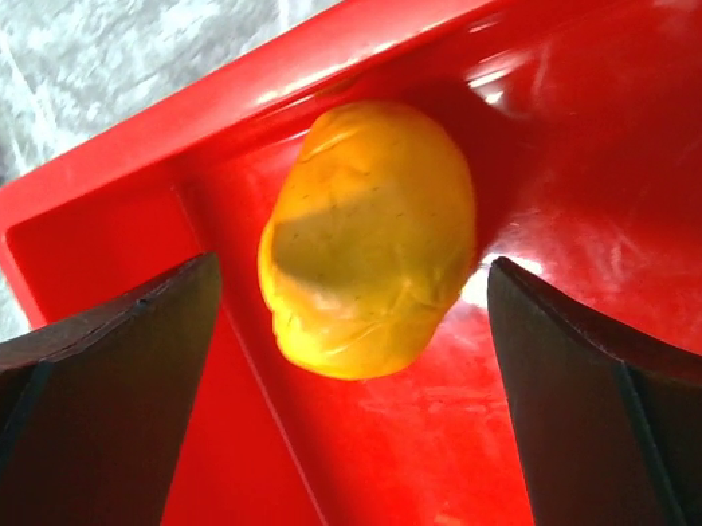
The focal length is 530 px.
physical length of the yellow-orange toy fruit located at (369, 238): 83 mm.
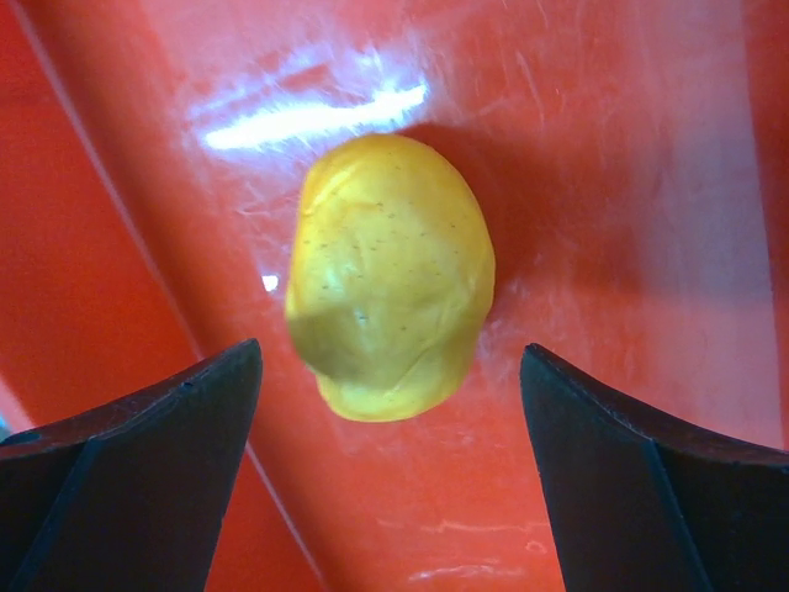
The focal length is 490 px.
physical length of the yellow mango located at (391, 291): 86 mm.
